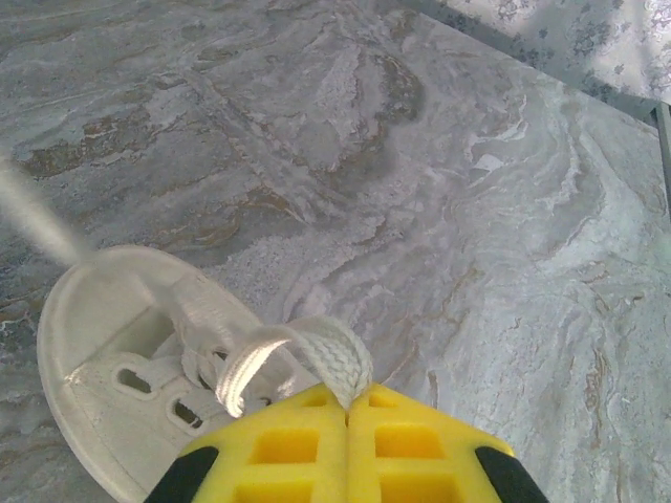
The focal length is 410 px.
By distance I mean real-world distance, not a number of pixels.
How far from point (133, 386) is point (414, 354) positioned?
0.548 ft

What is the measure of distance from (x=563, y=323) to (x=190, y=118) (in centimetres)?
33.6

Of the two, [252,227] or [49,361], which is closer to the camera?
[49,361]

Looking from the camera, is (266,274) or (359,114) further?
(359,114)

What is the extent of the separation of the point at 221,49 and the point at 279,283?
0.254m

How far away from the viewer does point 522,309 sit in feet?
1.020

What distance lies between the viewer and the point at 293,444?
72mm

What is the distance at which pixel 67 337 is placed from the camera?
176mm

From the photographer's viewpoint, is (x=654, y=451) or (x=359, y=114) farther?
(x=359, y=114)

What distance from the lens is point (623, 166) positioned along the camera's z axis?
45.6 cm

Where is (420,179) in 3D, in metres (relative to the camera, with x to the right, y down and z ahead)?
(0.070, -0.063, 0.361)

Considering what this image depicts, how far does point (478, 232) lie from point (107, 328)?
278mm

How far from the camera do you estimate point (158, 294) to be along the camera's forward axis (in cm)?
19.4

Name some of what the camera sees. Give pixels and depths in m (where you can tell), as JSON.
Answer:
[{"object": "shoe", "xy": [110, 362], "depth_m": 0.175}, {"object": "blurred lace strand", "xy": [37, 222]}]

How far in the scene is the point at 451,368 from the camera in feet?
0.887

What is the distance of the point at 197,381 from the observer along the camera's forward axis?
16.3cm

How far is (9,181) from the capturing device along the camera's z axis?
0.263 meters

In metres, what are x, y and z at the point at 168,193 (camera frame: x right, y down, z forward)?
(-0.121, -0.041, 0.289)
